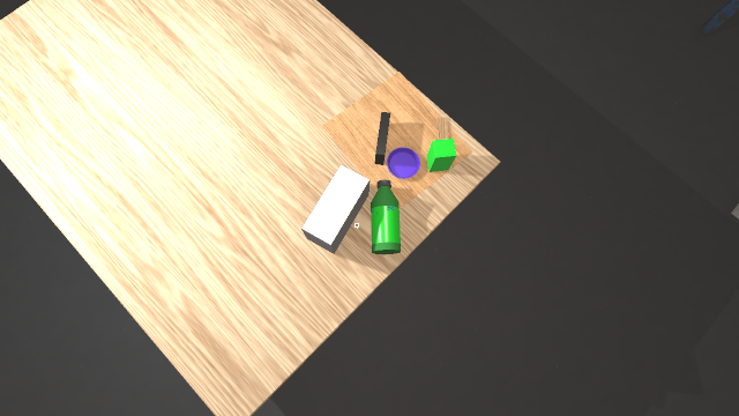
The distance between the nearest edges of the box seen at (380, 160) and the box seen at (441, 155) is 9.4 cm.
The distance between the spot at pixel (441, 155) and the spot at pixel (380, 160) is 13.7 cm.
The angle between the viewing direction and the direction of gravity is 15 degrees.
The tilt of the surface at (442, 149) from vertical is 90 degrees.
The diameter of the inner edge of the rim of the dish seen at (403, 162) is 6.9 cm.
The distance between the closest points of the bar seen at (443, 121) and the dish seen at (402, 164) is 6.5 cm.
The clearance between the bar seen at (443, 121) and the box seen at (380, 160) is 11.4 cm.
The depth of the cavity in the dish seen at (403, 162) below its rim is 1.1 cm.
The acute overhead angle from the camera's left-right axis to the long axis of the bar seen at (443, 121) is 89 degrees.
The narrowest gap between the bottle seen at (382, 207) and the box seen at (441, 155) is 9.4 cm.
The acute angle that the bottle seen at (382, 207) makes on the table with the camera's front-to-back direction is 6 degrees.
